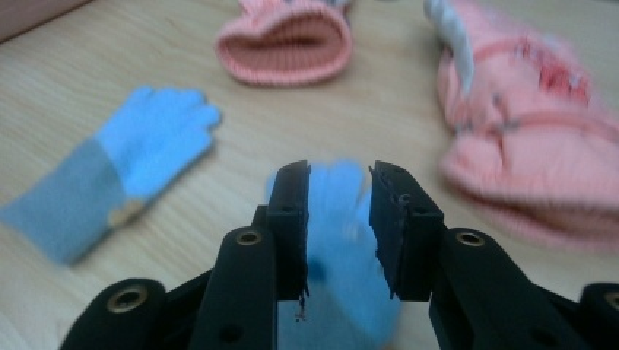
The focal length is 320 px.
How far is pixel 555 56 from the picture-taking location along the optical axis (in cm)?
19.0

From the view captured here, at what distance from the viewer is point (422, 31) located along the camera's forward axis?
0.287m

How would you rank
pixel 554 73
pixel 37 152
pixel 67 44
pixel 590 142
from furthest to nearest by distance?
pixel 67 44
pixel 37 152
pixel 554 73
pixel 590 142

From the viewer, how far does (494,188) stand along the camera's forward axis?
0.149 meters

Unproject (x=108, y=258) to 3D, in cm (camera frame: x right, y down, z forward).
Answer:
(-10.6, 4.5, 16.6)

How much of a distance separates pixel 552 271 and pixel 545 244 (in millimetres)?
14

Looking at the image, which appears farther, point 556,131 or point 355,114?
point 355,114

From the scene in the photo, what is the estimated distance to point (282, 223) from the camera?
7.8 cm

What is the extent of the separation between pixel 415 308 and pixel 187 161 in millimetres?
150

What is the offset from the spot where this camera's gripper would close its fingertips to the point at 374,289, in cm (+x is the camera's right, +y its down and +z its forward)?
(2.1, 4.6, 3.3)

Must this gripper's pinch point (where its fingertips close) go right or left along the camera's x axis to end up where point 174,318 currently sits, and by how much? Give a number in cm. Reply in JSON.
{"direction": "left", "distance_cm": 3.6}

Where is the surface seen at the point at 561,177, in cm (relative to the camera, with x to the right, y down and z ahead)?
(11.2, 0.1, 13.9)

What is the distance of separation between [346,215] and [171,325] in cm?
11.6

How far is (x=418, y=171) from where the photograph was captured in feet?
0.639

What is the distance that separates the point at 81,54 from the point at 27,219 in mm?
182

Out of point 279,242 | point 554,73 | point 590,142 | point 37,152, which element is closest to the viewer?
point 279,242

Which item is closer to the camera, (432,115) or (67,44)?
(432,115)

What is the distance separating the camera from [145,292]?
0.060 m

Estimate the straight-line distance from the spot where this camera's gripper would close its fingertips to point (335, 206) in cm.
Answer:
6.2

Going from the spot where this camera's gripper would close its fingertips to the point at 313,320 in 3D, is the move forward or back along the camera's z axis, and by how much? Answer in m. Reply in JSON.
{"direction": "forward", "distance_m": 0.024}

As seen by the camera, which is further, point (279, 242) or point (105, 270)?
point (105, 270)

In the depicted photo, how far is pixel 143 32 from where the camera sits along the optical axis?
29.7 cm

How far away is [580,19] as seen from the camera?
294 mm

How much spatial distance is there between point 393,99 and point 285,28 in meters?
0.092

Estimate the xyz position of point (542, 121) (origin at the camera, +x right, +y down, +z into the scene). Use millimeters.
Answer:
(115, -26, 155)

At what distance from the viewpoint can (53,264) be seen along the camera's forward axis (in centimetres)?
16.5

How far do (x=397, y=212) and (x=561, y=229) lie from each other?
0.432 feet
